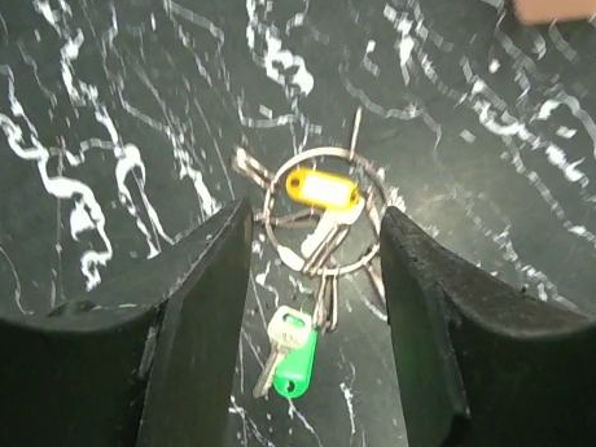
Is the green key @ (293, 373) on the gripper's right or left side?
left
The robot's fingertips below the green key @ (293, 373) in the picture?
no
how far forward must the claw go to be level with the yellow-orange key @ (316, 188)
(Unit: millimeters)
about 114 mm
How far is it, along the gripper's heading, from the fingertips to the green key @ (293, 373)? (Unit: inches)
about 0.4 in
